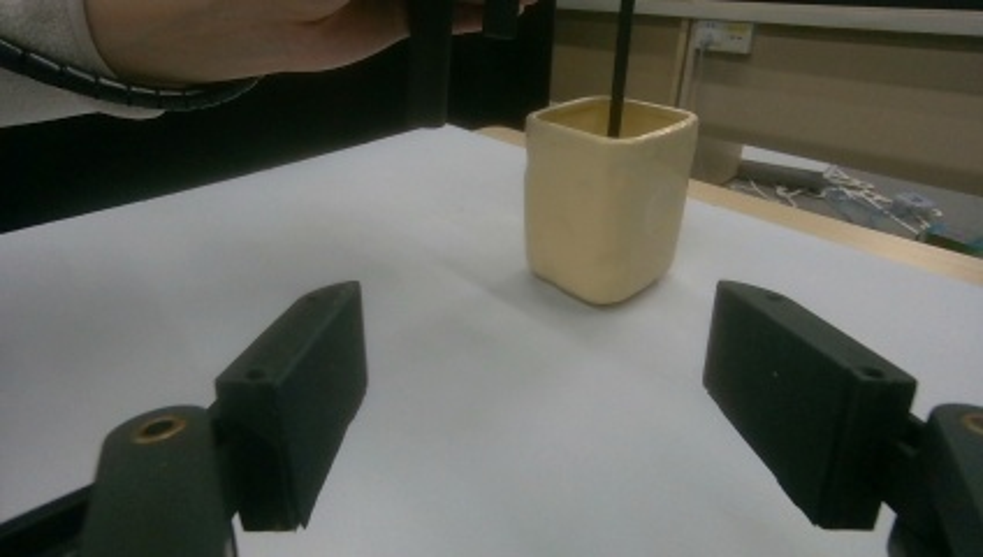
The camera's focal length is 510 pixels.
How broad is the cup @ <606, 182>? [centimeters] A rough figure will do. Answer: 10 centimeters
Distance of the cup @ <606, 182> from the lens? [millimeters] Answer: 277 millimeters
